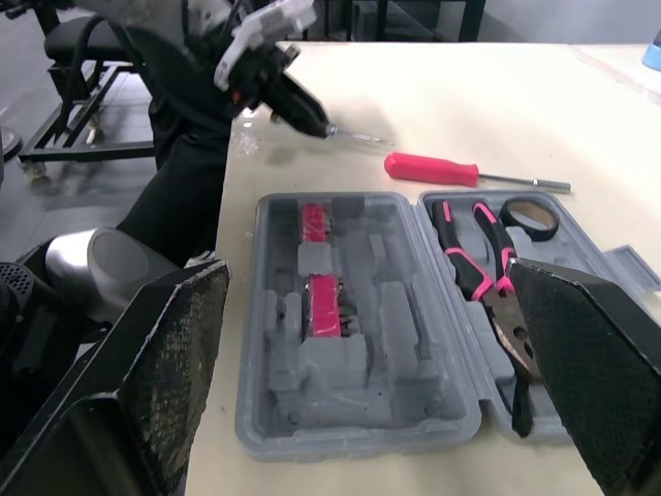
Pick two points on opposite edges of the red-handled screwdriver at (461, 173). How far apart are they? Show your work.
Actual size ≈ 16.8 cm
Edge pixels: (384, 164), (571, 186)
Size in pixels = √((571 − 384)² + (186 − 164)²) = 188 px
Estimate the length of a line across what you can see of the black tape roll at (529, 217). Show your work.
Actual size ≈ 4.2 cm
Edge pixels: (504, 203), (555, 231)
Size in pixels = √((555 − 504)² + (231 − 203)²) = 58 px
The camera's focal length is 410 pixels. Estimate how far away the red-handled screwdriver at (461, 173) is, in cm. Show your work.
Depth = focal length × actual size ÷ size in pixels = 410 × 16.8 ÷ 188 = 36.6 cm
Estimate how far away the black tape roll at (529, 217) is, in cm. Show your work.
Depth = focal length × actual size ÷ size in pixels = 410 × 4.2 ÷ 58 = 29.7 cm
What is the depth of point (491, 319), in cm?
24.3
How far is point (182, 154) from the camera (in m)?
0.821
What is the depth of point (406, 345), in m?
0.229
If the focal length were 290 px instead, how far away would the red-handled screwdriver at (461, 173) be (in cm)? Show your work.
Depth = focal length × actual size ÷ size in pixels = 290 × 16.8 ÷ 188 = 25.9 cm
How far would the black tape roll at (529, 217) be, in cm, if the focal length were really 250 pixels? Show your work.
Depth = focal length × actual size ÷ size in pixels = 250 × 4.2 ÷ 58 = 18.1 cm
